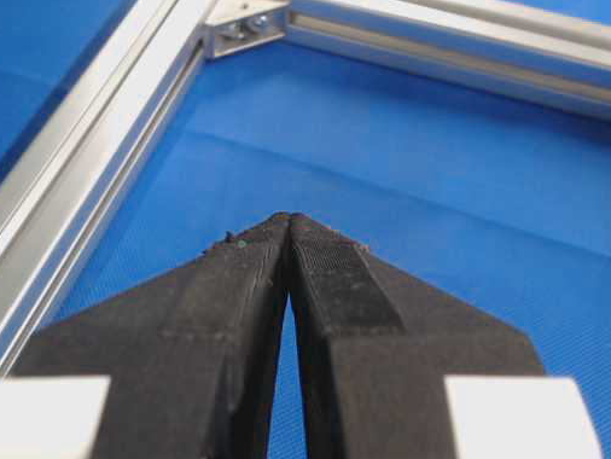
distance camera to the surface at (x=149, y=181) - 28.8 centimeters
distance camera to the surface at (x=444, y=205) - 29.6 centimeters
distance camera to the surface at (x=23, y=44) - 32.7 centimeters
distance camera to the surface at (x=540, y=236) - 29.2 centimeters
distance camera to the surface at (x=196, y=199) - 28.5 centimeters
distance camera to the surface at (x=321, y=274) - 10.5 centimeters
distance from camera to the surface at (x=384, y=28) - 33.1 centimeters
